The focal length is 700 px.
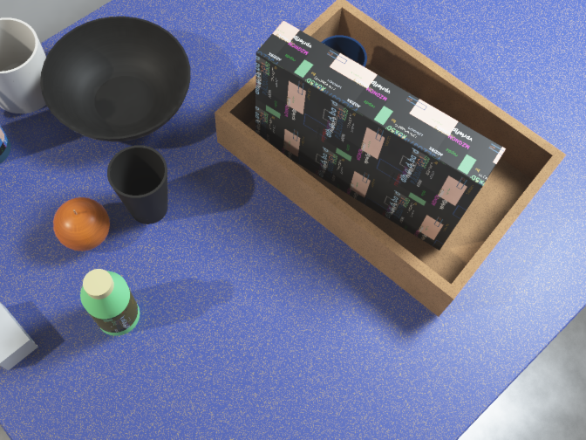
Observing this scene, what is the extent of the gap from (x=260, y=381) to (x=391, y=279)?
0.697 feet

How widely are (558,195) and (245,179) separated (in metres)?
0.434

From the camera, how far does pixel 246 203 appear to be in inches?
36.82

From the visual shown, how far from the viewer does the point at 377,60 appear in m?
1.016

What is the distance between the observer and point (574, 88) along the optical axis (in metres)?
1.039

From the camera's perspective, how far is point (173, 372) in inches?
33.13

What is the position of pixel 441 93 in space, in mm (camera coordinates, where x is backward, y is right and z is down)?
(-969, 207, -175)

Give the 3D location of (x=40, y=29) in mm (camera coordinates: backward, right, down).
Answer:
(-1438, -514, -388)

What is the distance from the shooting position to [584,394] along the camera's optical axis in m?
1.476

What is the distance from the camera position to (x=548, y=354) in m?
1.507

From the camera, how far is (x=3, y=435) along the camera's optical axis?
1.387 metres

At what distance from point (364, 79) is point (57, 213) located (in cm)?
40.4

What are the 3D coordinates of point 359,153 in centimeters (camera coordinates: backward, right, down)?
(-84.0, 8.0, -8.0)

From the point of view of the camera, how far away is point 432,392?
84.7cm

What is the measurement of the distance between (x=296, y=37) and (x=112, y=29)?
1.023 ft

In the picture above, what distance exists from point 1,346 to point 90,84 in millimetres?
383

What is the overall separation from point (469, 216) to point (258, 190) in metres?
0.287

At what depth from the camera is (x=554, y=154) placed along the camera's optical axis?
904mm
